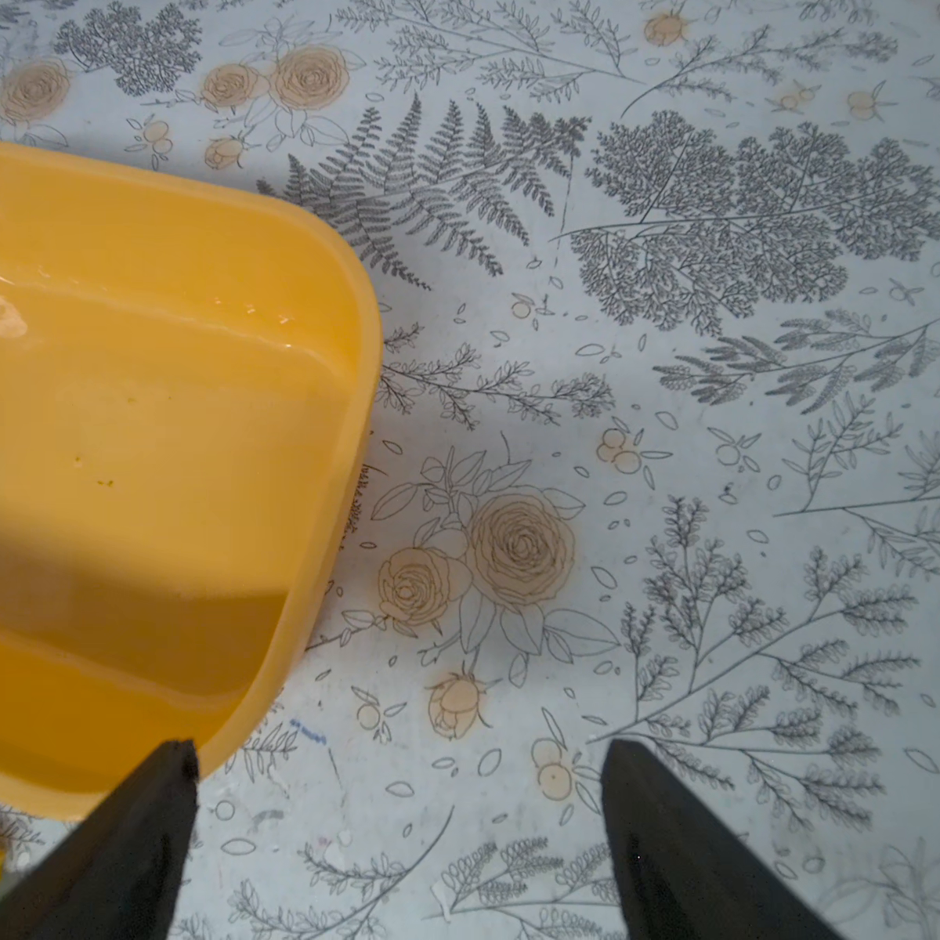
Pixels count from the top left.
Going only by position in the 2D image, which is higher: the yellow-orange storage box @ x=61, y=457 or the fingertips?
the yellow-orange storage box @ x=61, y=457
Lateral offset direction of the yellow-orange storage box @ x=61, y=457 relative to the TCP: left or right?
left
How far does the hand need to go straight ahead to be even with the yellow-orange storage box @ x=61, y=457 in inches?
5.2 in
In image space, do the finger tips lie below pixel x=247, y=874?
no
